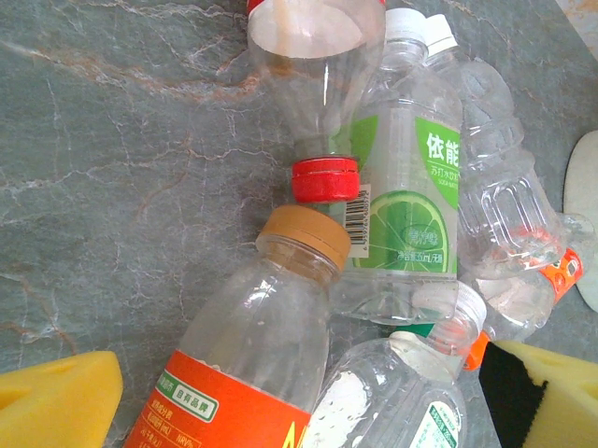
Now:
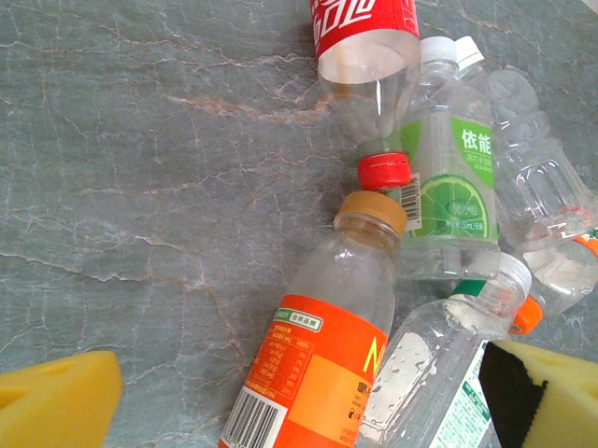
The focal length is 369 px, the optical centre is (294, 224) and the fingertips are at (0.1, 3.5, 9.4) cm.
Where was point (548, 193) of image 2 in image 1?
[515, 216]
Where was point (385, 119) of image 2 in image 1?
[333, 110]
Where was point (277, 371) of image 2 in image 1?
out of view
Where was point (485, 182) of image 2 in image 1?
[449, 202]
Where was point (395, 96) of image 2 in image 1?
[348, 80]
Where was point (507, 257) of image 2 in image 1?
[463, 287]
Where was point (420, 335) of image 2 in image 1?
[359, 378]
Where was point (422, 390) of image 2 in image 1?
out of view
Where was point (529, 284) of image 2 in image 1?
[483, 318]
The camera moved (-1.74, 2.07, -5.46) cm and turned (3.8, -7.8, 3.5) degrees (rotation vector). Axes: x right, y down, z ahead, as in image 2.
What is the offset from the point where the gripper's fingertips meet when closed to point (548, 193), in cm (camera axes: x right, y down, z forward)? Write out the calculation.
In image 1: (515, 216)
Lens distortion: small
Corrected for the turn = (515, 216) rotated by (-3.8, 7.8, -3.5) degrees = (589, 224)
Shift in x = 589 - 548 = 41 px
Pixels from centre = 589 - 294 = 295 px
Depth = (focal length × move right - pixels from centre × move ahead) / shift = (369 × (-1.74) - 295 × (-5.46)) / 41 = (-642.06 - (-1610.7)) / 41 = 968.64 / 41 = 23.6 cm
Right of the camera ≈ 16.5 cm
Down from the camera ≈ -2.0 cm
From the fingertips = (right, down, depth) - fingertips = (16.5, -2.0, 23.6) - (0.1, 3.5, 9.4) = (16.4, -5.5, 14.2) cm
Between the fingers? no
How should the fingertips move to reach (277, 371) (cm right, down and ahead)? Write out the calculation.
In image 1: out of view, so can't triangulate
Depth by eye ≈ 15.5 cm
Right of the camera = (x - centre x) × depth / focal length = (277 - 294) × 15.5 / 369 = -0.7 cm
Down from the camera = (y - centre y) × depth / focal length = (371 - 224) × 15.5 / 369 = 6.2 cm
From the fingertips = (right, down, depth) - fingertips = (-0.7, 6.2, 15.5) - (0.1, 3.5, 9.4) = (-0.8, 2.7, 6.1) cm
Between the fingers? no
